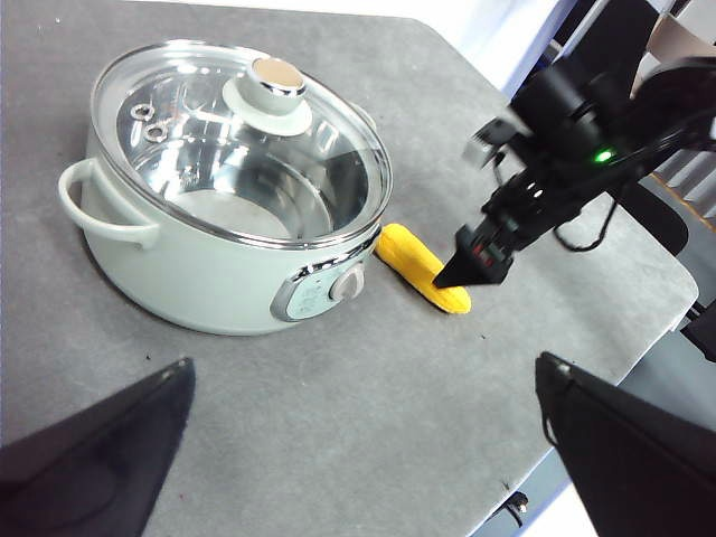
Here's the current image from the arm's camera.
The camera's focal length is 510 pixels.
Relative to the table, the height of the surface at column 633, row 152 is 25 cm.
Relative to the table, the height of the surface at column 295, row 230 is 2 cm.
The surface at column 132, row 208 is 12 cm above the table.
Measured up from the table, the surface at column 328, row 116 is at 13 cm.
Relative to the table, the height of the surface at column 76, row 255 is 0 cm.
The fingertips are 28 cm off the table.
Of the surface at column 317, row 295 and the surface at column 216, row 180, the surface at column 317, row 295 is higher.
